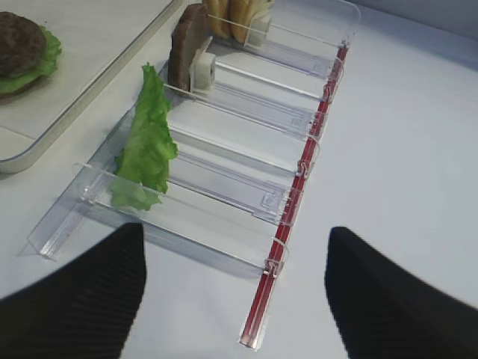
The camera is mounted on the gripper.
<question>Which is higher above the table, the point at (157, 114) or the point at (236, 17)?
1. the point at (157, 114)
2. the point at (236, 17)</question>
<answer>1.</answer>
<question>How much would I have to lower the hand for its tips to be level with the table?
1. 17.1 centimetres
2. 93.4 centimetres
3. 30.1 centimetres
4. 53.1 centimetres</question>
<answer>1.</answer>
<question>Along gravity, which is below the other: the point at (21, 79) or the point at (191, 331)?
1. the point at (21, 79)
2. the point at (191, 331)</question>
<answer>2.</answer>
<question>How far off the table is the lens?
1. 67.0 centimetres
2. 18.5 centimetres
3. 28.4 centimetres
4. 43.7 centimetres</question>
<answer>3.</answer>
